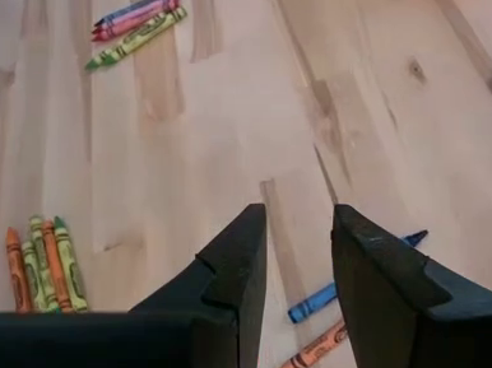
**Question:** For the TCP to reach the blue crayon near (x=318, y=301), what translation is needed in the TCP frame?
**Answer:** 1.8cm right, 10.4cm down, 9.6cm forward

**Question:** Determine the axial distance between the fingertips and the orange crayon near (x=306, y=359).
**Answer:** 7.5cm

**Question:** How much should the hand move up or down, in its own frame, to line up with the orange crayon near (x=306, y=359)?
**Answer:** 12.5cm down

